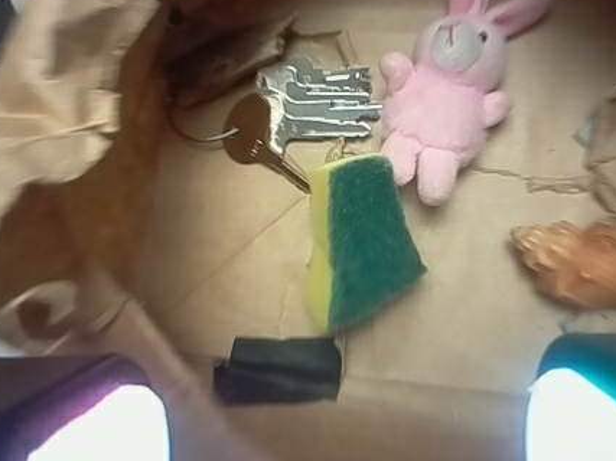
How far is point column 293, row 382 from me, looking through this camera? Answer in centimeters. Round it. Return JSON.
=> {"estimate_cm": 20}
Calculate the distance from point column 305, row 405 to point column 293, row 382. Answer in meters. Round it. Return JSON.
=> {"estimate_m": 0.01}
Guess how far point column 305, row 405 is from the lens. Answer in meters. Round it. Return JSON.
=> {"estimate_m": 0.20}
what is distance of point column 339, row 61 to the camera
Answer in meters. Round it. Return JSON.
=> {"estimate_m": 0.21}
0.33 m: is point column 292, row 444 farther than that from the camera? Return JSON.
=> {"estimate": false}
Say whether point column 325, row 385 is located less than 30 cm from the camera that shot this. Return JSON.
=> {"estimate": true}
